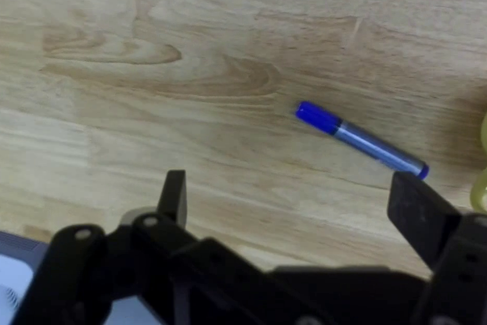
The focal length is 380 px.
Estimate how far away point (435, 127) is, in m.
0.336
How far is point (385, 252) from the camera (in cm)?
39.3
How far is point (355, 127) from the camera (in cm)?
33.9
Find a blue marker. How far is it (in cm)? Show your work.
Position in the image: (362, 140)
Endpoints: (298, 106), (426, 175)
Size in the image = √((426 − 298)² + (175 − 106)²) = 145 px
Physical size ≈ 12.8 cm
Distance from the camera = focal length × physical size / size in the image = 380 × 12.8 / 145 = 33.5 cm
